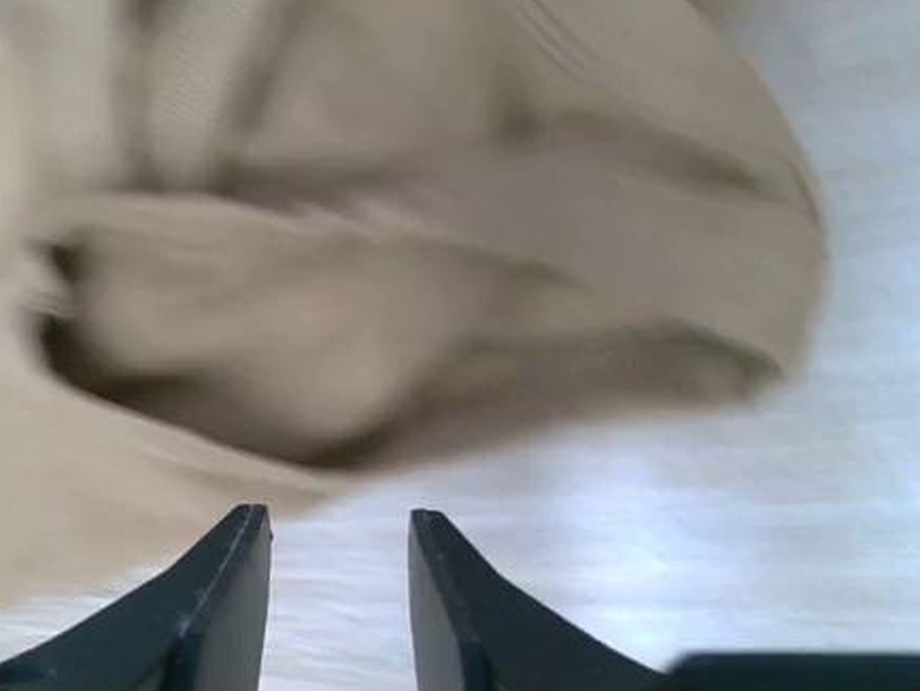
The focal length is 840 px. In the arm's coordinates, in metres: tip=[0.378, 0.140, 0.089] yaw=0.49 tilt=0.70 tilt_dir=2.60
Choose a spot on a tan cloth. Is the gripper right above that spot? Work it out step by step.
Tan cloth: at (353, 162)
Where the gripper would land: (451, 423)
Gap right in the image ≈ -0.026 m
Gap up in the image ≈ 0.064 m
Image right, in the arm's axes = (cos(yaw), sin(yaw)) = (cos(0.49), sin(0.49)) = (0.882, 0.471)
Image up, in the arm's axes = (-sin(yaw), cos(yaw)) = (-0.471, 0.882)
Move = gap right × image right + gap up × image up = -0.026 × (0.882, 0.471) + 0.064 × (-0.471, 0.882) = (-0.053, 0.044) m
Target = tip + move = (0.378, 0.140) + (-0.053, 0.044) = (0.325, 0.184) m
Distance to move = √((-0.053)² + 0.044²) = 0.069 m
Lined up (within 0.02 m)? 0.069 ≥ 0.02, so no
